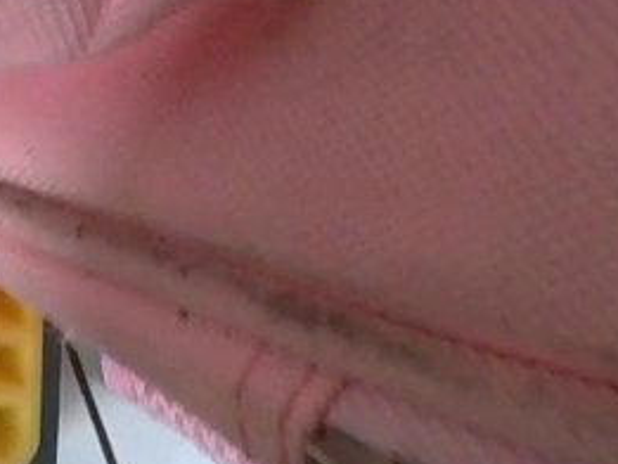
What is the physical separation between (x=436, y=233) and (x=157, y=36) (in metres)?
0.032

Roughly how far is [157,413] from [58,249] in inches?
4.28

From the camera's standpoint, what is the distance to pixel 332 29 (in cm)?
7.1

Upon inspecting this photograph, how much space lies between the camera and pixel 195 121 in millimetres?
78

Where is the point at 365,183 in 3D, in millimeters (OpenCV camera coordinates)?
(4, -3, 68)

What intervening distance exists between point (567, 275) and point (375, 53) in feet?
0.069

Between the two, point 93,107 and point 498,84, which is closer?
point 498,84

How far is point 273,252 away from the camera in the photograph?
0.237 feet

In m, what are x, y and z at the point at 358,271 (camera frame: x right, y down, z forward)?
(0.003, 0.003, 0.068)

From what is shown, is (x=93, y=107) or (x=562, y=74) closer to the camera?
(x=562, y=74)

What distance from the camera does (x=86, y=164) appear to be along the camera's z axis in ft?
0.276

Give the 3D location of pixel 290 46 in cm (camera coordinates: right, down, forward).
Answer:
(-0.2, -1.4, 7.3)

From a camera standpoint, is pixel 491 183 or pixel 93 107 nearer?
pixel 491 183

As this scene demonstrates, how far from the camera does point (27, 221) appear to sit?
0.088 metres

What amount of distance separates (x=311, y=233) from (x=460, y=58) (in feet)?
0.052

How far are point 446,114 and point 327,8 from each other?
1.3cm

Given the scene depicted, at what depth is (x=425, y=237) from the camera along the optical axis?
0.065 meters

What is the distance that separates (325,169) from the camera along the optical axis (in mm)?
70

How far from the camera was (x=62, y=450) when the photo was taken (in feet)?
0.704

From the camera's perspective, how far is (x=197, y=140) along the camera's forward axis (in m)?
0.077
